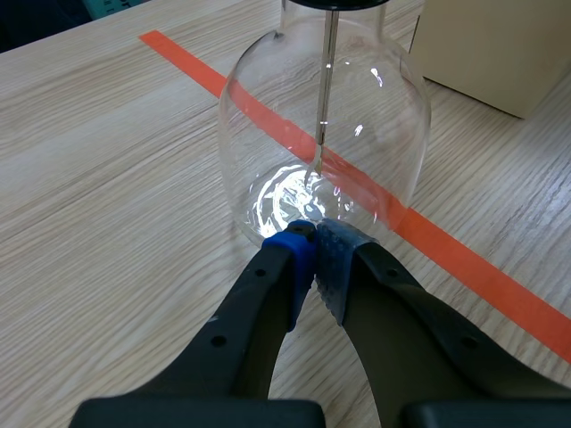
Pixel (x=399, y=132) sits 5.3 inches from the camera.
The depth of pixel (x=123, y=223) is 7.8 inches.
As the crow flies, pixel (x=96, y=84) to pixel (x=429, y=284) is 11.2 inches.
